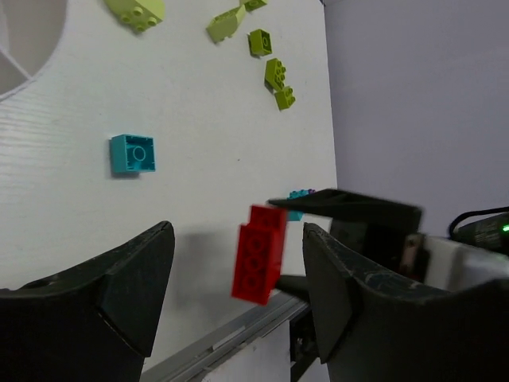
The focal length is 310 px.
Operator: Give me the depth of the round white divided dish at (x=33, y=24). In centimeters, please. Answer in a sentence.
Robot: Looking through the camera, the round white divided dish at (x=33, y=24) is about 17.1 centimeters away.
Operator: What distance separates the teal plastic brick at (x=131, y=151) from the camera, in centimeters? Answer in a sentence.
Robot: The teal plastic brick at (x=131, y=151) lies at roughly 27.4 centimeters from the camera.
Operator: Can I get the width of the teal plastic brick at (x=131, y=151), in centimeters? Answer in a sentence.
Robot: To fit around the teal plastic brick at (x=131, y=151), the fingers should spread 3.7 centimeters.
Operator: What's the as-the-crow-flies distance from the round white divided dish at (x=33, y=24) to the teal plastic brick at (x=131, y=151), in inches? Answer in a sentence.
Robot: The segment joining the round white divided dish at (x=33, y=24) and the teal plastic brick at (x=131, y=151) has a length of 4.7 inches.
